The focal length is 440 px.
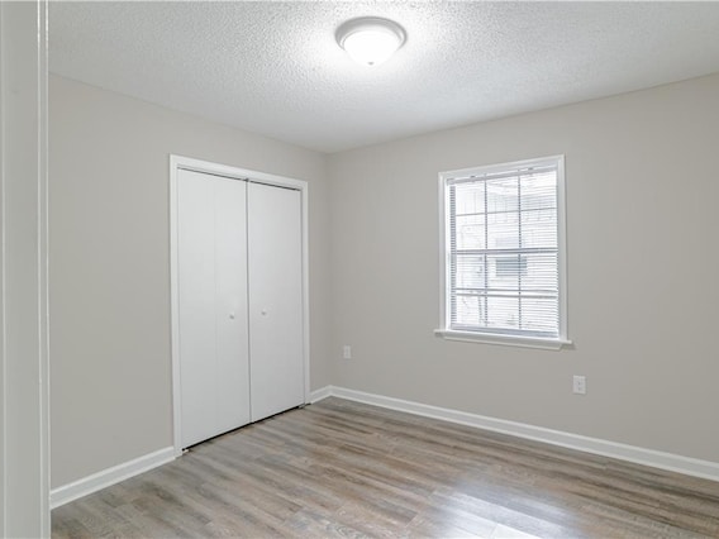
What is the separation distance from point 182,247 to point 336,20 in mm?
1975

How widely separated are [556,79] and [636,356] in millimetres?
1915

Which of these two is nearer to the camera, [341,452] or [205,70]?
[205,70]

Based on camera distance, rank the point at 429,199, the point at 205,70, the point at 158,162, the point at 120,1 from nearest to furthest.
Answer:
1. the point at 120,1
2. the point at 205,70
3. the point at 158,162
4. the point at 429,199

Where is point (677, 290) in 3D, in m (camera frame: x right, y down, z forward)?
(2.06, 0.13, 2.79)

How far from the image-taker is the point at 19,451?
0.37m

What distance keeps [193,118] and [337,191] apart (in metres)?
1.62

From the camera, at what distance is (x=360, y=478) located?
277 cm

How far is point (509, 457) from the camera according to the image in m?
3.04

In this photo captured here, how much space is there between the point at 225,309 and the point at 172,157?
124cm

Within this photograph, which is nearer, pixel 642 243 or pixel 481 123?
pixel 642 243

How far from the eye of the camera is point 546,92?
296cm

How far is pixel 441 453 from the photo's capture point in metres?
3.11

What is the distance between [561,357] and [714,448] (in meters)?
1.00

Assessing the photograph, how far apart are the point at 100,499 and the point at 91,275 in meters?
1.34

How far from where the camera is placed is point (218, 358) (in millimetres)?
3531

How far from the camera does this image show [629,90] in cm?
291

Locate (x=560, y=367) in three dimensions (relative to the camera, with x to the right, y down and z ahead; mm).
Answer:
(1497, 731, 3230)

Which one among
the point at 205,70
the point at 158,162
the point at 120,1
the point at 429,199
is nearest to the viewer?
the point at 120,1

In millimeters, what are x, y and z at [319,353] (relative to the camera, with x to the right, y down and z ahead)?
(-408, 865, 4491)

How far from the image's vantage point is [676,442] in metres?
2.80

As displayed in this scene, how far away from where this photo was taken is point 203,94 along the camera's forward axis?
2942 mm

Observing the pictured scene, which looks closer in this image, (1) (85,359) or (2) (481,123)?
(1) (85,359)
